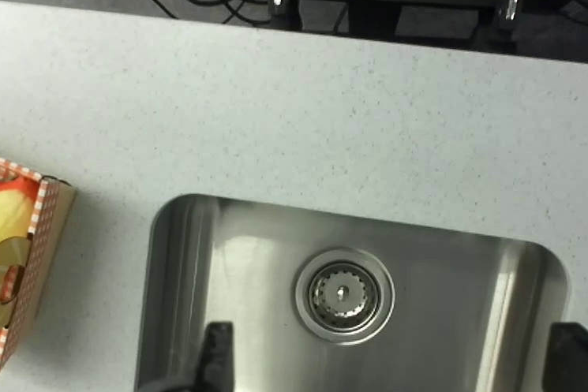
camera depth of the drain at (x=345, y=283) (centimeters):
70.0
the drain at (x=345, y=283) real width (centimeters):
11.5
